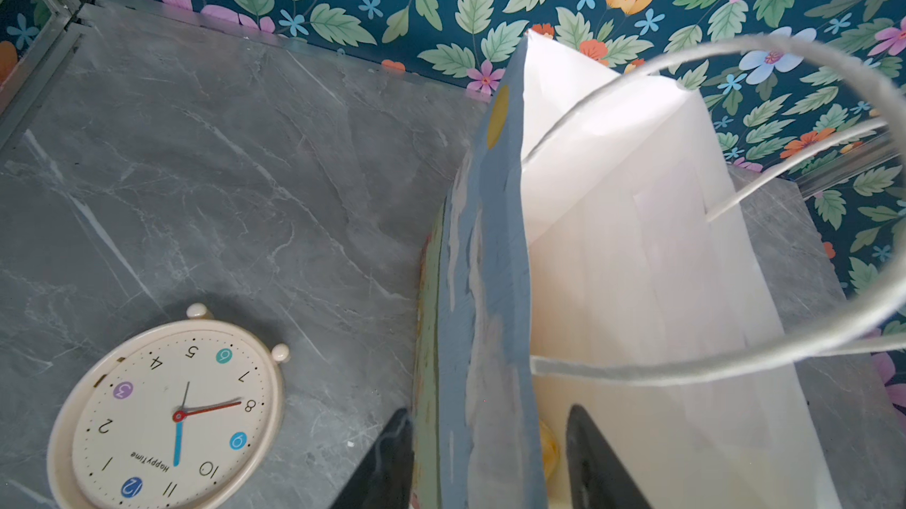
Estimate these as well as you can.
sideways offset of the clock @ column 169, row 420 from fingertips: left by 22 centimetres
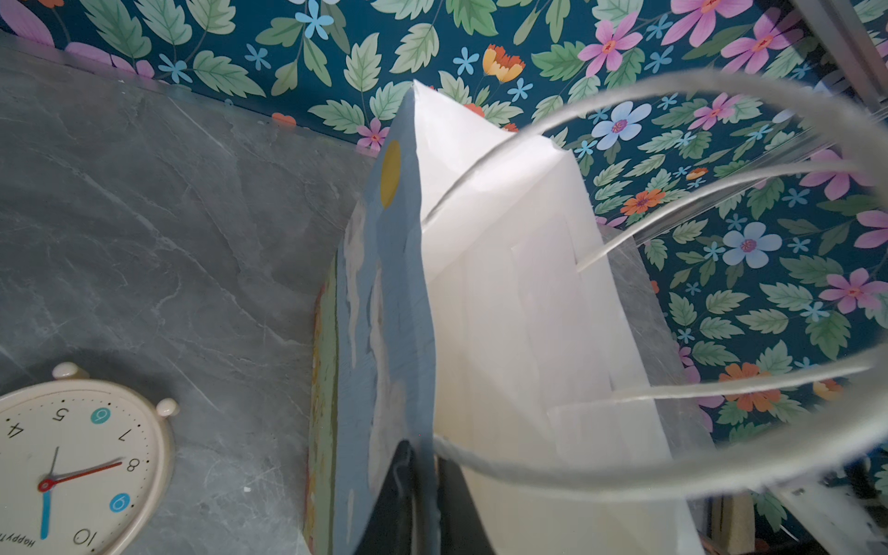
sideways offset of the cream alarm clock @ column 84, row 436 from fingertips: left by 24 centimetres
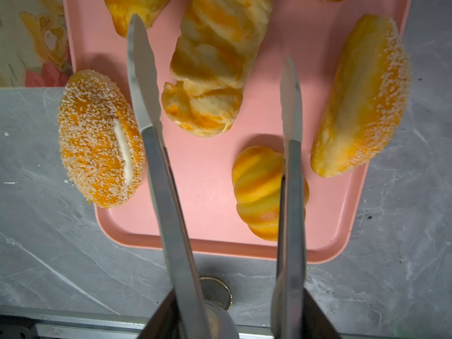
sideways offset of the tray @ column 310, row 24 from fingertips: right by 6 centimetres
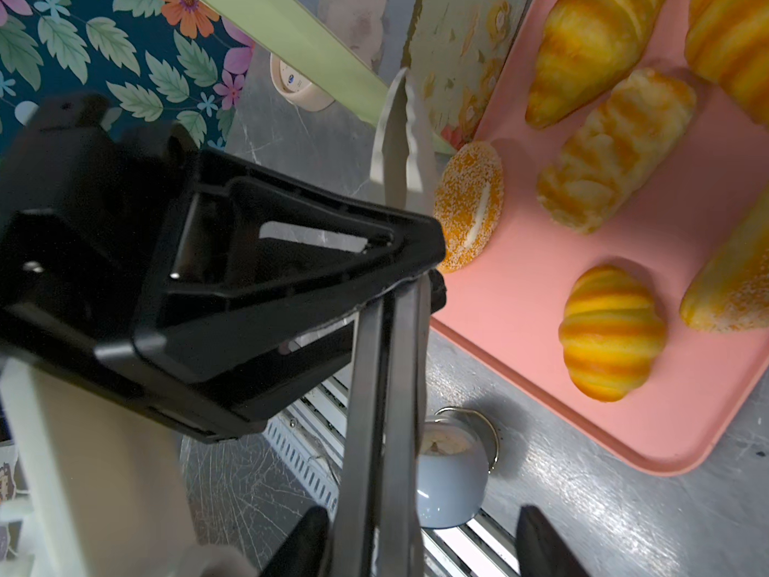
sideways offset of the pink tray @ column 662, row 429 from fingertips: right by 18 centimetres
